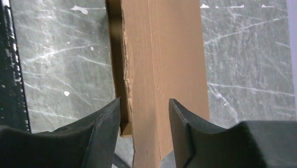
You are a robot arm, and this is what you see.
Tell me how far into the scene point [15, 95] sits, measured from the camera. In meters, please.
Close to 0.288 meters.

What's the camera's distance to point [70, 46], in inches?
I'd say 12.3 inches.

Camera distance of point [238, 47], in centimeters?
It's about 41.4 centimeters away.

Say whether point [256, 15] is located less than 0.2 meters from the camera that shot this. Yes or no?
no

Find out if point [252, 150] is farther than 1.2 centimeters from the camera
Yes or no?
yes

